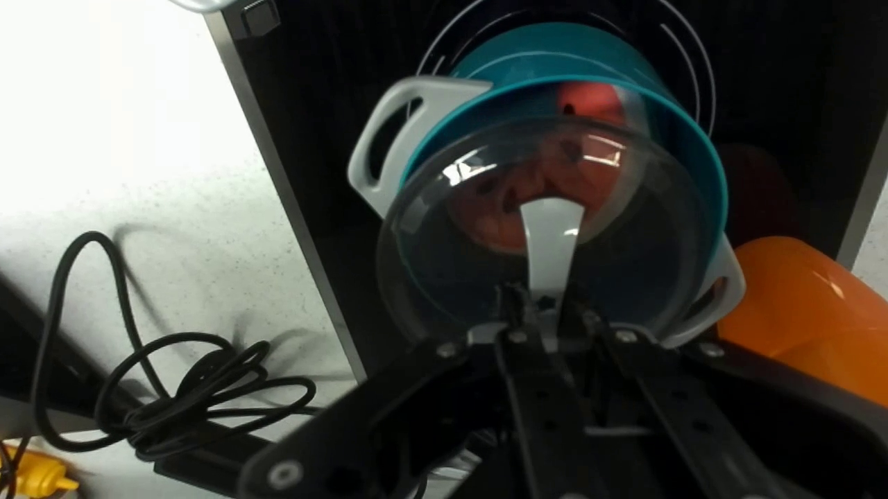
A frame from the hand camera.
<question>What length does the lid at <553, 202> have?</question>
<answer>Roughly 105 mm.</answer>
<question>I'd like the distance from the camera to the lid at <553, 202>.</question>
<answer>Roughly 149 mm.</answer>
